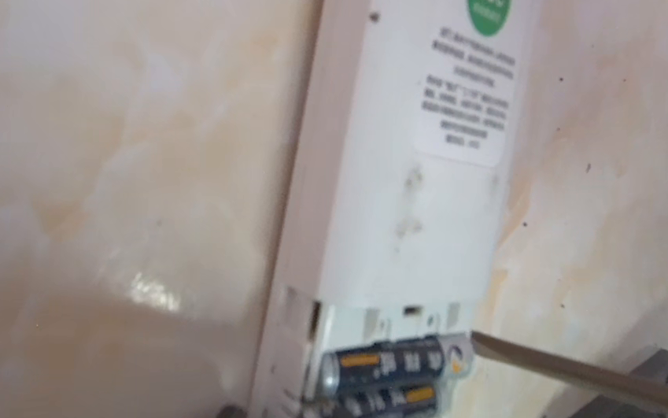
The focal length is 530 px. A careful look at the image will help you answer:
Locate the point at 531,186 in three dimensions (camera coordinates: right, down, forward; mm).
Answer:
(60, -8, 171)

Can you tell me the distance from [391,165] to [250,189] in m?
0.03

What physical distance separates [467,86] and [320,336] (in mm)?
52

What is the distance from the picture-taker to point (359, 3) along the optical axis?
8.7 centimetres

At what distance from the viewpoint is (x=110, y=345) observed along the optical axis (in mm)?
82

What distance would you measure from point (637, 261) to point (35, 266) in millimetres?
251

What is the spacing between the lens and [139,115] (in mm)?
77

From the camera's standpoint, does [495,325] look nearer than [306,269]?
No

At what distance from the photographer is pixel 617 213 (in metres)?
0.23

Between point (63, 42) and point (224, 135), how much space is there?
0.098 feet

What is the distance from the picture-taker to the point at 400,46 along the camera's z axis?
9.1 centimetres

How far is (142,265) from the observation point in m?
0.08

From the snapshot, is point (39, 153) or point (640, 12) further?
point (640, 12)

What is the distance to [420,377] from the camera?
115 mm

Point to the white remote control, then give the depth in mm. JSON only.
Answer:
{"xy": [429, 90], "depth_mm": 97}

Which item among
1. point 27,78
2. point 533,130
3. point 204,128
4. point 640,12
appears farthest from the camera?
point 640,12

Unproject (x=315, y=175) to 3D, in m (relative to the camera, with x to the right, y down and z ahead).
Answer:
(-0.004, -0.006, 0.093)

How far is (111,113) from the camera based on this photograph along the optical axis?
0.243 ft
